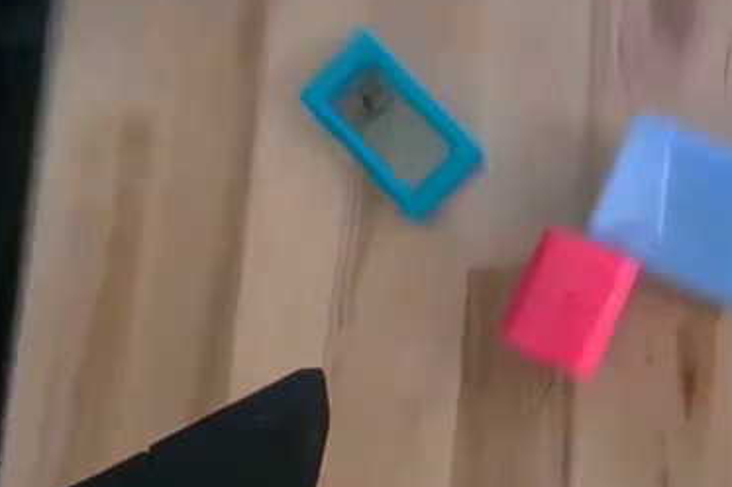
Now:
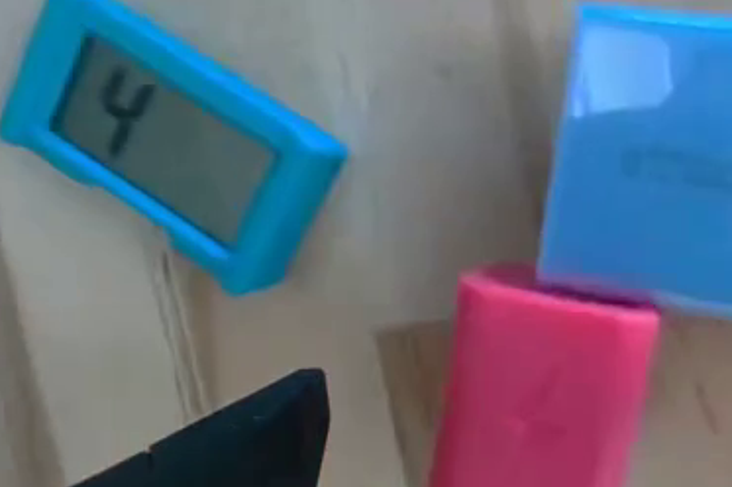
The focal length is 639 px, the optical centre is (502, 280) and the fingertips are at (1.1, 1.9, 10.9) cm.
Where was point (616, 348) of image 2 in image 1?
[614, 278]
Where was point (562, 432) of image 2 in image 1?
[577, 312]
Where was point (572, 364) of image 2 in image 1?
[590, 280]
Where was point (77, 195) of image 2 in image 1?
[316, 146]
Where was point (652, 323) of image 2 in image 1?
[634, 271]
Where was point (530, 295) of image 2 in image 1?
[580, 241]
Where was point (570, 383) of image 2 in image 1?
[586, 289]
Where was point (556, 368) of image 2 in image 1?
[582, 279]
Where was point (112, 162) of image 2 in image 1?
[357, 130]
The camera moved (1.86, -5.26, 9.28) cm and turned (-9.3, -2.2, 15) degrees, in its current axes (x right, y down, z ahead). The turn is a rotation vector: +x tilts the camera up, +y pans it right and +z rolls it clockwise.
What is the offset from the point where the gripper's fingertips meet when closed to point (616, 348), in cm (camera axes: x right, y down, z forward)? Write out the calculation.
Match in image 1: (614, 278)
Lens distortion: small
Corrected for the turn = (614, 278) rotated by (9.3, 2.2, -15) degrees = (623, 141)
Parallax in y = 141 - 348 = -207 px
Pixels from centre = 141 - 280 = -139 px
Depth = (focal length * move down - pixels from centre * move ahead) / parallax = (639 * (-5.26) - (-139) * 9.28) / (-207) = (-3361.14 - (-1289.92)) / (-207) = -2071.22 / (-207) = 10.0 cm
Right of the camera = (x - centre x) * depth / focal length = (616 - 502) * 10.0 / 639 = 1.8 cm
Down from the camera = (y - centre y) * depth / focal length = (348 - 280) * 10.0 / 639 = 1.1 cm
From the fingertips = (right, down, depth) - fingertips = (1.8, 1.1, 10.0) - (1.1, 1.9, 10.9) = (0.7, -0.8, -0.9) cm
Would the fingertips close on that exact spot? maybe
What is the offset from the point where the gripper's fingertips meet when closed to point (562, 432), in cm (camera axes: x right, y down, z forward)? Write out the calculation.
Match in image 1: (577, 312)
Lens distortion: small
Corrected for the turn = (577, 312) rotated by (9.3, 2.2, -15) degrees = (595, 185)
Parallax in y = 185 - 432 = -247 px
Pixels from centre = 185 - 280 = -95 px
Depth = (focal length * move down - pixels from centre * move ahead) / parallax = (639 * (-5.26) - (-95) * 9.28) / (-247) = (-3361.14 - (-881.6)) / (-247) = -2479.54 / (-247) = 10.0 cm
Right of the camera = (x - centre x) * depth / focal length = (562 - 502) * 10.0 / 639 = 0.9 cm
Down from the camera = (y - centre y) * depth / focal length = (432 - 280) * 10.0 / 639 = 2.4 cm
From the fingertips = (right, down, depth) - fingertips = (0.9, 2.4, 10.0) - (1.1, 1.9, 10.9) = (-0.2, 0.5, -0.9) cm
Would the fingertips close on that exact spot? yes
